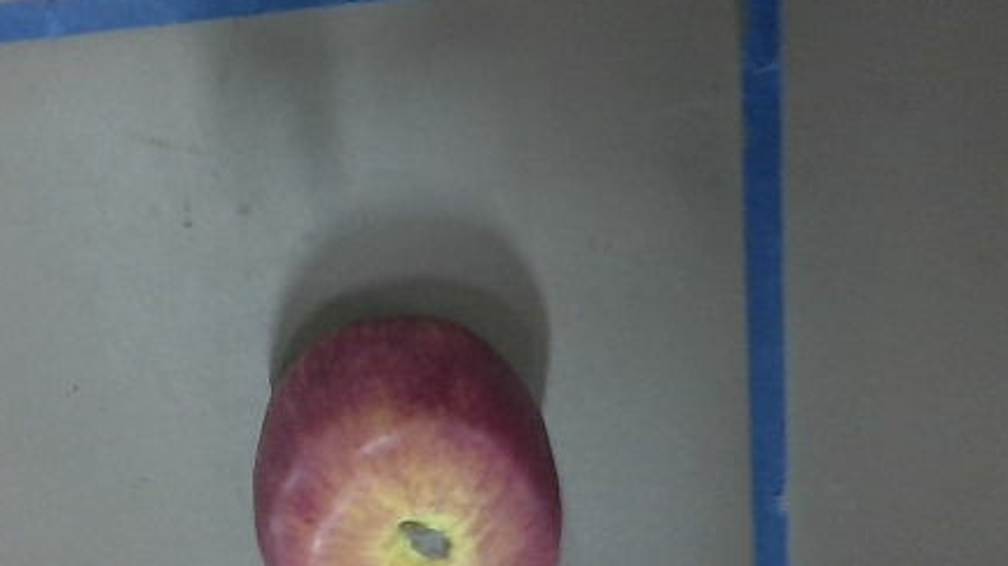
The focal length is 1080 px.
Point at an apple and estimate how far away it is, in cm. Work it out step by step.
Location: (405, 480)
Edge pixels: (256, 491), (557, 491)
Span in pixels = 557 - 256 = 301 px
Physical span: about 6.7 cm
Distance from the camera = focal length * physical span / span in pixels = 1080 * 6.7 / 301 = 24.0 cm
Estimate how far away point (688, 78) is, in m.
0.263
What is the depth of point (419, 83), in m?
0.262
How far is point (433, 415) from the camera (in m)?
0.231
